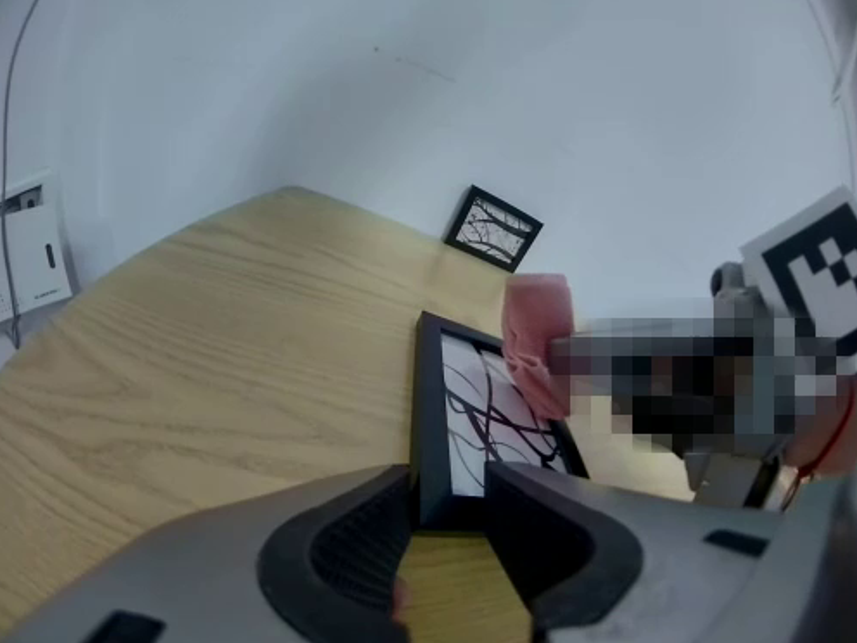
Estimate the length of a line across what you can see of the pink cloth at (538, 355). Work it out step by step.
Actual size ≈ 9.6 cm
Endpoints: (538, 275), (538, 413)
Size in the image = 413 - 275 = 138 px
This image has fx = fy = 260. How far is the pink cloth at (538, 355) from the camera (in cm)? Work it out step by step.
Distance = focal length * actual size / size in the image = 260 * 9.6 / 138 = 18.1 cm
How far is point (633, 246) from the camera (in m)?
0.478
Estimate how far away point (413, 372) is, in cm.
16.4
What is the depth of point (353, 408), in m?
0.125
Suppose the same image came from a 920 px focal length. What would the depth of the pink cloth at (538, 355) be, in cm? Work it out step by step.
Distance = focal length * actual size / size in the image = 920 * 9.6 / 138 = 64.0 cm
